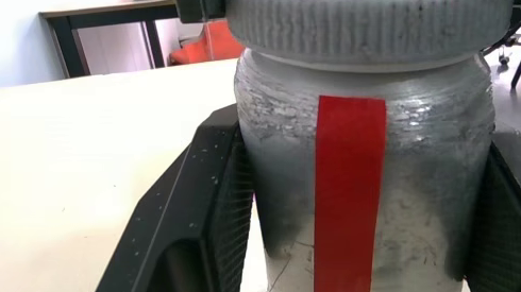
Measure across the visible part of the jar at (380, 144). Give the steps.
Real span ≈ 4.2 cm
Endpoints: (246, 144), (489, 144)
Apparent span = 489 − 246 = 243 px
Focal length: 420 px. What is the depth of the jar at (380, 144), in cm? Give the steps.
Depth = focal length × real span ÷ apparent span = 420 × 4.2 ÷ 243 = 7.3 cm
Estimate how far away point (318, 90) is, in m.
0.062
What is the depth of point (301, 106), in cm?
6.3
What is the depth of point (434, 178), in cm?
6.4
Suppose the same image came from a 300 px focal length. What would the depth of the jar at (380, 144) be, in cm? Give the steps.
Depth = focal length × real span ÷ apparent span = 300 × 4.2 ÷ 243 = 5.2 cm
